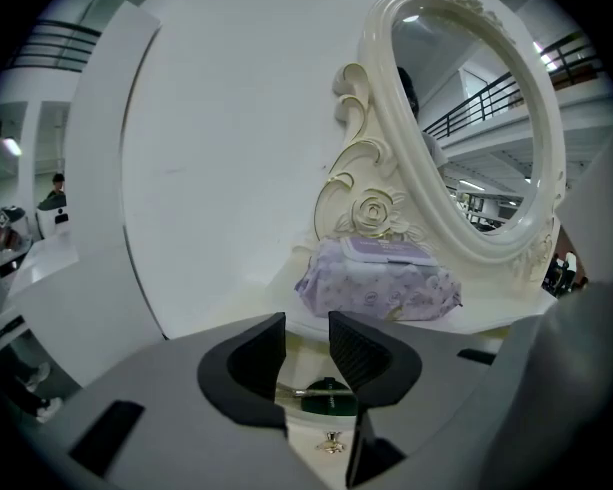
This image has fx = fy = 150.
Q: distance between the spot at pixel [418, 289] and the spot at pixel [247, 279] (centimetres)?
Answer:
30.6 cm or so.
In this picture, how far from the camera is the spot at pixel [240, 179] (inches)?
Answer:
It's about 9.6 in away.
